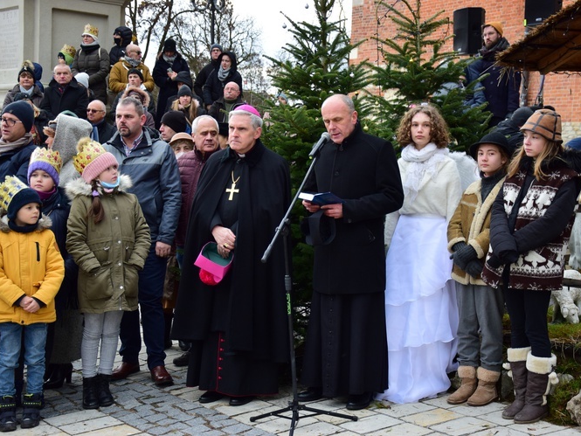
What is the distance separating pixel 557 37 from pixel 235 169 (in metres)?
3.15

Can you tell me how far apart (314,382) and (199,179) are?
6.25ft

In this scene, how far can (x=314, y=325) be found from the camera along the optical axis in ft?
20.6

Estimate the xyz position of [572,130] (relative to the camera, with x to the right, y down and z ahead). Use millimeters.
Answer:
(6388, -1978, 18052)

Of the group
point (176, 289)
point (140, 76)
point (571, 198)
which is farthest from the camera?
point (140, 76)

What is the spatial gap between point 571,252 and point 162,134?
4.45m

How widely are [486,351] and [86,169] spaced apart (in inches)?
133

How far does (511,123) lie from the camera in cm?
696

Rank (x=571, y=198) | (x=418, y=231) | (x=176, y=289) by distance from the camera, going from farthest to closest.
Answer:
(x=176, y=289), (x=418, y=231), (x=571, y=198)

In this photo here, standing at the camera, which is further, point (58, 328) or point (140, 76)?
point (140, 76)

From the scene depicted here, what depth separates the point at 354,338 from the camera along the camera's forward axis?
6.04 m

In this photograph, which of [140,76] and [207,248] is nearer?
[207,248]

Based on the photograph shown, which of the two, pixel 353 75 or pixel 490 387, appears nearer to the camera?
pixel 490 387

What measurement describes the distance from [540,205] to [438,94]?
2262mm

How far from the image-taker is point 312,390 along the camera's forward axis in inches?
247

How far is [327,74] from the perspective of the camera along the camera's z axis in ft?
22.6

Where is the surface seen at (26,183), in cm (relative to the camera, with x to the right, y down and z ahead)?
(-218, -29, 663)

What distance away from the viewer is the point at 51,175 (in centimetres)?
621

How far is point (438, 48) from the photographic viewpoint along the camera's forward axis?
7.55 metres

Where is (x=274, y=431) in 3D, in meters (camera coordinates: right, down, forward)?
(-0.11, 1.46, 5.46)

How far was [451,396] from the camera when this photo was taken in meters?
6.09

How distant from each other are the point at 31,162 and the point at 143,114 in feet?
4.08

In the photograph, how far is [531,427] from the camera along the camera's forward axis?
541 cm
